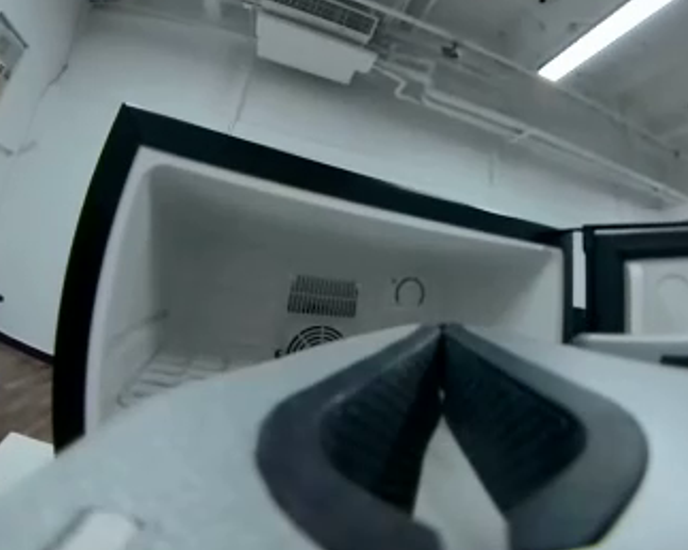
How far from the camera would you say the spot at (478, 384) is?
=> 10 cm
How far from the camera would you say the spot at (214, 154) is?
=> 19 cm
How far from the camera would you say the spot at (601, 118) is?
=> 294 cm
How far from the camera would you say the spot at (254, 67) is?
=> 250 cm
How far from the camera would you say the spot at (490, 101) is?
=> 262 cm
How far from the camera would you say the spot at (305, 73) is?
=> 260 cm
